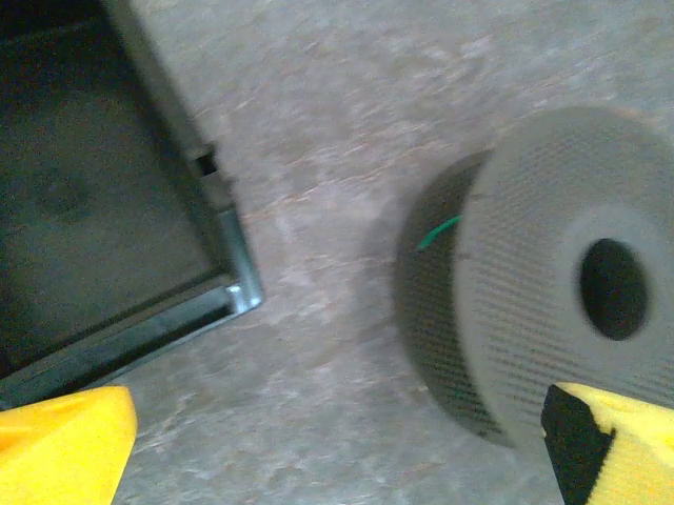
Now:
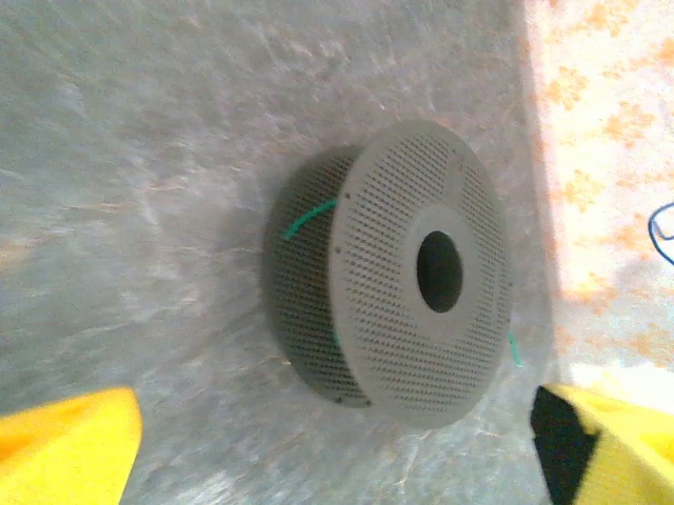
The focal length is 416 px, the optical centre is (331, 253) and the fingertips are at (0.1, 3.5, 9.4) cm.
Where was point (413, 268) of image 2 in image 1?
[572, 281]
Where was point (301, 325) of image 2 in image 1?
[432, 342]
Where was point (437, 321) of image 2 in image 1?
[608, 349]
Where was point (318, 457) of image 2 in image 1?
[456, 495]
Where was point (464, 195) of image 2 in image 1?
[654, 193]
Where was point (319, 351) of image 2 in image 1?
[449, 372]
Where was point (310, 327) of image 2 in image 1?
[441, 344]
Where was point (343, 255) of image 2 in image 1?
[472, 262]
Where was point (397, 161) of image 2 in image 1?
[549, 154]
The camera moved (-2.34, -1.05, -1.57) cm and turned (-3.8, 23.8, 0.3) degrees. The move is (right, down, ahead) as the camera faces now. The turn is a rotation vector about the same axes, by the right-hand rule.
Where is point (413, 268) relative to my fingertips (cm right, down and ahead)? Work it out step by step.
Match in image 1: (572, 281)
Lens distortion: small
Without the rotation = (572, 281) rotated by (3.8, -23.8, -0.3) degrees = (377, 250)
Parallax in x = 377 - 413 = -36 px
Pixels from centre = 377 - 331 = 46 px
Depth = (focal length * move right - pixels from centre * move ahead) / parallax = (416 * (-2.34) - 46 * (-1.57)) / (-36) = (-973.44 - (-72.22)) / (-36) = -901.22 / (-36) = 25.0 cm
Right of the camera = (x - centre x) * depth / focal length = (413 - 331) * 25.0 / 416 = 4.9 cm
Down from the camera = (y - centre y) * depth / focal length = (268 - 253) * 25.0 / 416 = 0.9 cm
From the fingertips = (right, down, depth) - fingertips = (4.9, 0.9, 25.0) - (0.1, 3.5, 9.4) = (4.8, -2.6, 15.6) cm
If I closed now, would that point be between the fingertips? no
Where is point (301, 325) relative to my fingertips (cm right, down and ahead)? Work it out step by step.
Match in image 1: (432, 342)
Lens distortion: small
Without the rotation = (432, 342) rotated by (3.8, -23.8, -0.3) degrees = (257, 312)
Parallax in x = 257 - 301 = -44 px
Pixels from centre = 257 - 331 = -74 px
Depth = (focal length * move right - pixels from centre * move ahead) / parallax = (416 * (-2.34) - (-74) * (-1.57)) / (-44) = (-973.44 - 116.18) / (-44) = -1089.62 / (-44) = 24.8 cm
Right of the camera = (x - centre x) * depth / focal length = (301 - 331) * 24.8 / 416 = -1.8 cm
Down from the camera = (y - centre y) * depth / focal length = (325 - 253) * 24.8 / 416 = 4.3 cm
From the fingertips = (right, down, depth) - fingertips = (-1.8, 4.3, 24.8) - (0.1, 3.5, 9.4) = (-1.9, 0.8, 15.4) cm
If I closed now, would that point be between the fingertips? no
